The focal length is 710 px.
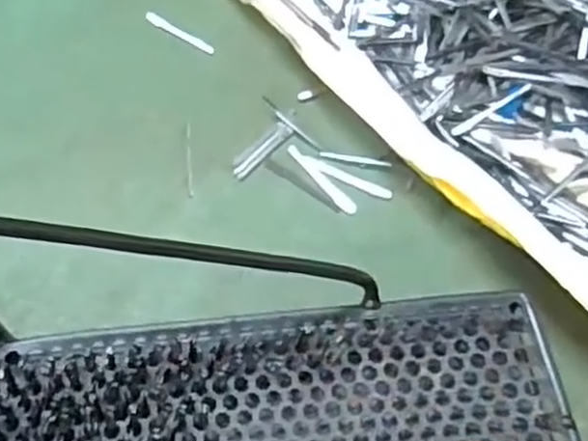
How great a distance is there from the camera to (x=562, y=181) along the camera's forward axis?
0.515 meters

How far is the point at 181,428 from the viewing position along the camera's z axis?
0.382 meters

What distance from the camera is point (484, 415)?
0.400 meters

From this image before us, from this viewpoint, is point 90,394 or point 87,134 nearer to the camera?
point 90,394

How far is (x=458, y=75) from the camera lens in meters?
0.547

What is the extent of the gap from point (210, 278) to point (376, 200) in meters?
0.132

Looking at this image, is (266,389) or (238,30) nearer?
(266,389)

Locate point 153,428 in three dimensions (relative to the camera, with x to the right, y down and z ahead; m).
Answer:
(-0.076, 0.110, 0.381)

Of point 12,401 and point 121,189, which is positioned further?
point 121,189

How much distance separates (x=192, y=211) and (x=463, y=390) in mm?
218

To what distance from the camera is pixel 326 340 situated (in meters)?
0.408

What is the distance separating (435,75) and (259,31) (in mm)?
145

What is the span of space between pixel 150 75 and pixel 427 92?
0.218m

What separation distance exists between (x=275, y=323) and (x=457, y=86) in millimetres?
251

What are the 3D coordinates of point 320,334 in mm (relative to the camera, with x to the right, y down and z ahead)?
(13, 63, 408)

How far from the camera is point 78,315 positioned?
0.471 metres

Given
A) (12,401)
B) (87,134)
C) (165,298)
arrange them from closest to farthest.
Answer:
(12,401), (165,298), (87,134)

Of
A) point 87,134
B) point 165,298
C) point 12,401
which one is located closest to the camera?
point 12,401

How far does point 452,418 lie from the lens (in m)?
0.399

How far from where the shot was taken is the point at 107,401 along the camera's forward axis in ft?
1.251

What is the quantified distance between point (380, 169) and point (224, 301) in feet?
0.496

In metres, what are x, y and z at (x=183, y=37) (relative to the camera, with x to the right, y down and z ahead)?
(-0.091, -0.153, 0.574)

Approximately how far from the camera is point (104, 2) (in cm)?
59.4
